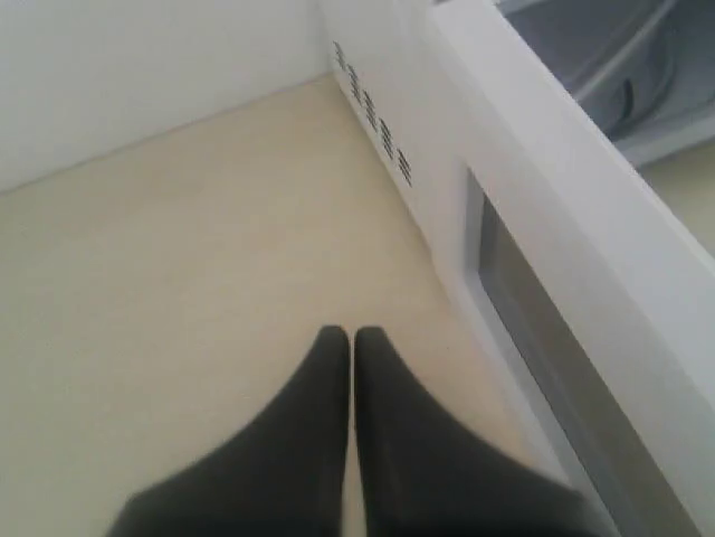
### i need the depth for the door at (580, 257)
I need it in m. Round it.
0.19 m.

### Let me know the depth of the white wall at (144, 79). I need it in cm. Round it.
57 cm.

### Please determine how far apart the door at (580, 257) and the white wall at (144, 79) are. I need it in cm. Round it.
51 cm.

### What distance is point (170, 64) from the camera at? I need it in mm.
567 mm.

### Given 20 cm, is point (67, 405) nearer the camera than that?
No.

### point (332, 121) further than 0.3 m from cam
Yes.

